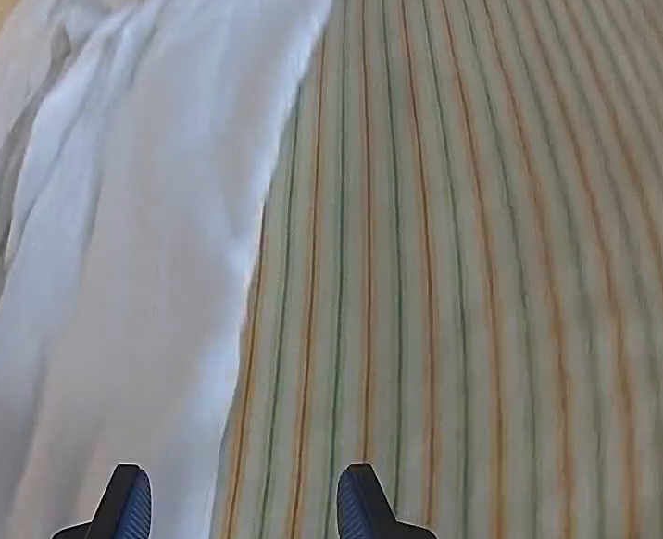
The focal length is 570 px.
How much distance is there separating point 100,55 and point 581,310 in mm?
237

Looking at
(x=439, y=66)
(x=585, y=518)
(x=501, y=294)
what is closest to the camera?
(x=585, y=518)

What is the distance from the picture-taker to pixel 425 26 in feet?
0.78

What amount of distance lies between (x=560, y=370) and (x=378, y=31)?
169 mm

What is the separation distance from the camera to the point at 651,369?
14.4 cm

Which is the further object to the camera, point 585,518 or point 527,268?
point 527,268

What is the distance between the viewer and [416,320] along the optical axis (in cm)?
17.7

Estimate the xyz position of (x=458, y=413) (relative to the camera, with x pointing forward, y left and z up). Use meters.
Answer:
(0.160, -0.038, -0.041)

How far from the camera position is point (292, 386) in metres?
0.18

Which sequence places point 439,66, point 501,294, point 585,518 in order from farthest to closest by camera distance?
point 439,66, point 501,294, point 585,518

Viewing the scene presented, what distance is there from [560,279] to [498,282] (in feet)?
0.07

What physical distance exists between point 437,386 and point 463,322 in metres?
0.02

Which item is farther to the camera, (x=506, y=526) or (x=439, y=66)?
(x=439, y=66)

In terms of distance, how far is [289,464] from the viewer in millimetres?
165

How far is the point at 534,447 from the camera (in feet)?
0.49

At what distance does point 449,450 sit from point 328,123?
0.441 feet

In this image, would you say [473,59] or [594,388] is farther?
[473,59]

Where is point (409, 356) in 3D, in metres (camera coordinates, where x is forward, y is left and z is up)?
(0.172, -0.024, -0.026)

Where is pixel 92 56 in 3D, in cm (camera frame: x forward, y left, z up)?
(24.6, 11.3, 10.8)

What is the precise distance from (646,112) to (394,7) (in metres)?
0.13

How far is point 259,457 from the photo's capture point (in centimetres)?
16.7

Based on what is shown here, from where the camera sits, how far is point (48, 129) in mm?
223

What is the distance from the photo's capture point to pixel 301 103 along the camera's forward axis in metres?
0.23
